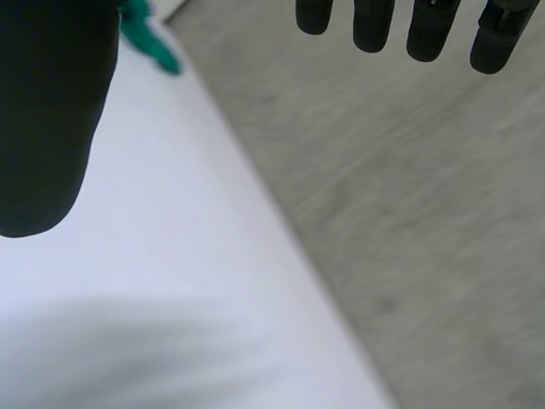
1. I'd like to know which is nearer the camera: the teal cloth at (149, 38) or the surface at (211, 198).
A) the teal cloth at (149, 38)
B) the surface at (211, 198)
B
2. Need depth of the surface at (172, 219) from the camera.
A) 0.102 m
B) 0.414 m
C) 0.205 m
B
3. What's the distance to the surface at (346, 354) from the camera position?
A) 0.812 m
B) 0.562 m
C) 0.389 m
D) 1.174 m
B
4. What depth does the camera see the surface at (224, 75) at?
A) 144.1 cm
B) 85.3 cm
B
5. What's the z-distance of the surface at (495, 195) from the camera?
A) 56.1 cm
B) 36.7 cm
A
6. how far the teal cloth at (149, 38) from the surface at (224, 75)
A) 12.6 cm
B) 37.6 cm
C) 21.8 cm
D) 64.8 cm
C
